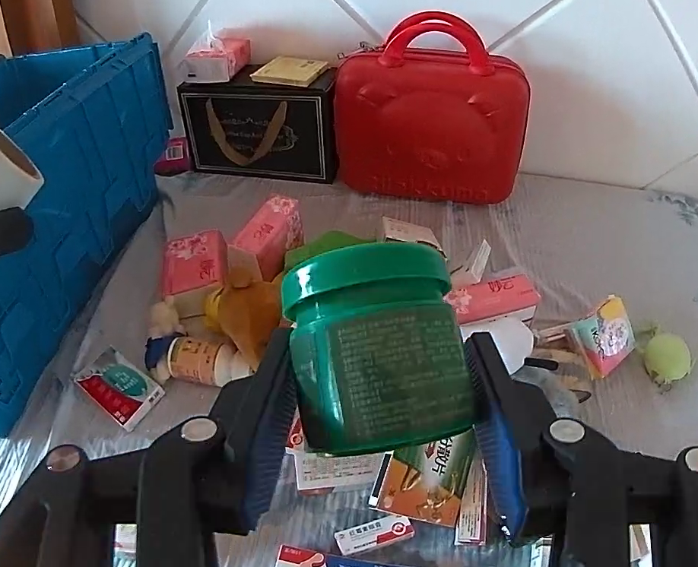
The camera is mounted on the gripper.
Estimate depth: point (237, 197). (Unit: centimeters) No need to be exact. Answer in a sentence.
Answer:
The range from the camera to point (237, 197) is 80 cm.
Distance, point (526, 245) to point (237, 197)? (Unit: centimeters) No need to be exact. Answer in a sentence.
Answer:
Measured in 3D, the distance from point (526, 245) to point (237, 197) is 50 cm.
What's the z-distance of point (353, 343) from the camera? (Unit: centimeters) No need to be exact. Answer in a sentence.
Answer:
The distance from the camera to point (353, 343) is 9 cm.
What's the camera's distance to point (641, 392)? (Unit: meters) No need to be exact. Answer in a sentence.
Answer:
The range from the camera to point (641, 392) is 0.50 m.
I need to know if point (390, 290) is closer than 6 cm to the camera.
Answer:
no
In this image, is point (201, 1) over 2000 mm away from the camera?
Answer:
no
